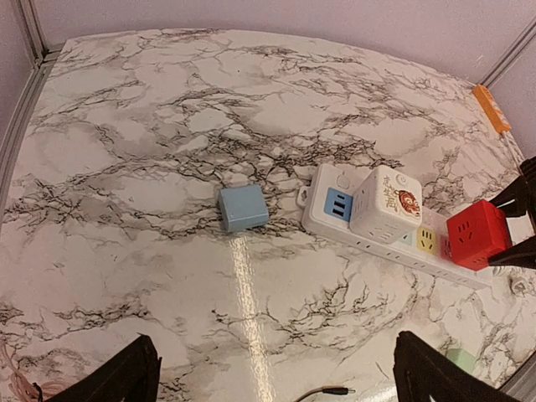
the way the power strip has to move sideways to be horizontally centred in the shot: left.
On the horizontal axis of the image, the gripper is positioned relative to the red cube at pixel (479,234) on the left.
